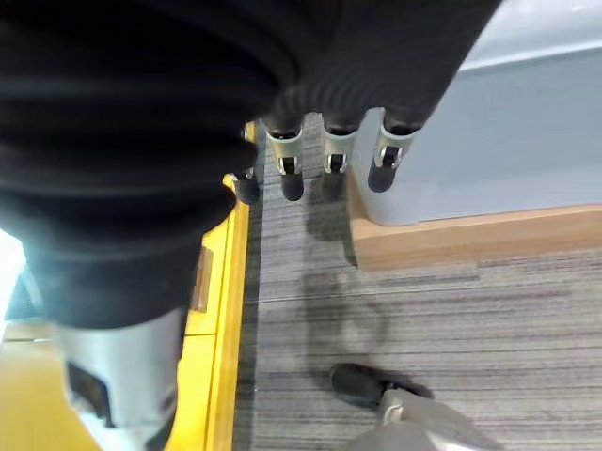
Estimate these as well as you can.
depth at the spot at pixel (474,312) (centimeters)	58
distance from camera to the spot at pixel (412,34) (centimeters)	7
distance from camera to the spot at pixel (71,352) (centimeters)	6
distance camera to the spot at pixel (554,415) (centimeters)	51
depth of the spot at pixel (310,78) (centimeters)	8
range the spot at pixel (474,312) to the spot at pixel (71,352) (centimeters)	67
